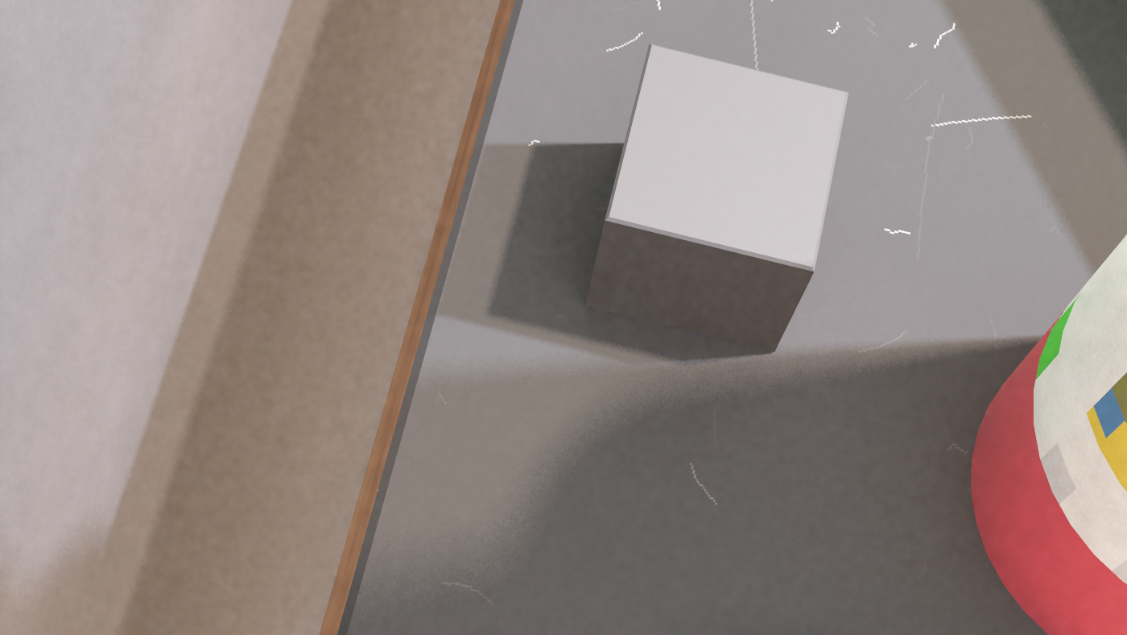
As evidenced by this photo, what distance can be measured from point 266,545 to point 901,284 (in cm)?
39.1

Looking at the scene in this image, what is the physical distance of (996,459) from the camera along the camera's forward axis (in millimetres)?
350

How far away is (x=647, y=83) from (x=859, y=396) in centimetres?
8.0

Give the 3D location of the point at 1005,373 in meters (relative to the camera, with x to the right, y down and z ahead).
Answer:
(0.093, 0.012, 0.376)

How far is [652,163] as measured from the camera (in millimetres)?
343

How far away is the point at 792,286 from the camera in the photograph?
34.5 centimetres

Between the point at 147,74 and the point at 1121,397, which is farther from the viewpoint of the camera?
the point at 147,74

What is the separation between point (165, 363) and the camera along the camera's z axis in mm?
463

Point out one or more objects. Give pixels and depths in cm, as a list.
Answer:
- block [718,198]: 34.1 cm

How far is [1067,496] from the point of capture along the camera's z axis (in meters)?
0.319

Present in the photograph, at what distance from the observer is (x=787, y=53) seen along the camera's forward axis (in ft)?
1.326

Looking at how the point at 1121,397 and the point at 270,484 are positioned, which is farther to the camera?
the point at 270,484

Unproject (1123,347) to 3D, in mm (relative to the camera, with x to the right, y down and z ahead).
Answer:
(90, 5, 288)

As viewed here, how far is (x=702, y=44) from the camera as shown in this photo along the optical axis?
1.323ft

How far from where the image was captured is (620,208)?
13.33 inches

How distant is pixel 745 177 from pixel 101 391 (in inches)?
6.30

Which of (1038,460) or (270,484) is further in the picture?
(270,484)
